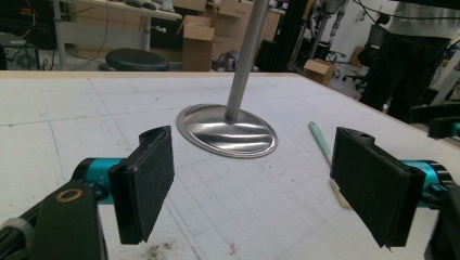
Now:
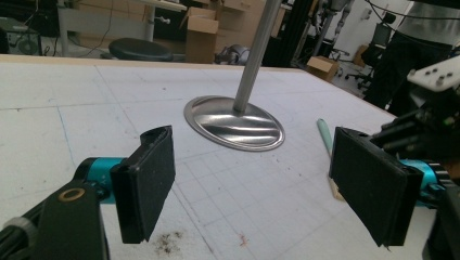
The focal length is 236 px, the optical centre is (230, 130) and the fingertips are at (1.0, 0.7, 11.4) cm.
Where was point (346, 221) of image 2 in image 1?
[338, 225]
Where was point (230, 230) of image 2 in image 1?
[220, 239]
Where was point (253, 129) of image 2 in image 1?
[245, 136]
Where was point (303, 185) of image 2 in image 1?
[295, 191]
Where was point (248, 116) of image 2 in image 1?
[241, 123]
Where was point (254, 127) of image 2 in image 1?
[246, 134]
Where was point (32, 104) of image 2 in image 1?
[23, 120]
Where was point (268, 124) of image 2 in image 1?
[260, 130]
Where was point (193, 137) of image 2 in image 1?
[185, 146]
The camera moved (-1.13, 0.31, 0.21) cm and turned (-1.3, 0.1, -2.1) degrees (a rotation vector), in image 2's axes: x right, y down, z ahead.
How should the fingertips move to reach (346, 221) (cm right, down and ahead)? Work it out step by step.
Match in image 1: (338, 225)
Lens distortion: small
With the camera's turn undone = (338, 225) rotated by (1.3, -0.1, 2.1) degrees = (333, 223)
Parallax in x = 333 - 346 = -13 px
Pixels from centre = 333 - 230 = 103 px
Depth = (focal length * move right - pixels from centre * move ahead) / parallax = (236 * (-1.13) - 103 * 0.21) / (-13) = (-266.68 - 21.63) / (-13) = -288.31 / (-13) = 22.2 cm
Right of the camera ≈ 11.0 cm
Down from the camera ≈ 8.7 cm
Offset = (right, down, depth) - fingertips = (11.0, 8.7, 22.2) - (1.0, 0.7, 11.4) = (10.0, 8.0, 10.8) cm
Is that point where the fingertips would close? no
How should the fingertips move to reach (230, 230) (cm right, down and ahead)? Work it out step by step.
Match in image 1: (220, 239)
Lens distortion: small
With the camera's turn undone = (220, 239) rotated by (1.3, -0.1, 2.1) degrees = (216, 232)
Parallax in x = 216 - 230 = -14 px
Pixels from centre = 216 - 230 = -14 px
Depth = (focal length * move right - pixels from centre * move ahead) / parallax = (236 * (-1.13) - (-14) * 0.21) / (-14) = (-266.68 - (-2.94)) / (-14) = -263.74 / (-14) = 18.8 cm
Right of the camera = (x - centre x) * depth / focal length = (230 - 230) * 18.8 / 236 = 0.0 cm
Down from the camera = (y - centre y) * depth / focal length = (230 - 130) * 18.8 / 236 = 8.0 cm
Offset = (right, down, depth) - fingertips = (0.0, 8.0, 18.8) - (1.0, 0.7, 11.4) = (-1.0, 7.3, 7.4) cm
Is that point where the fingertips would close? no
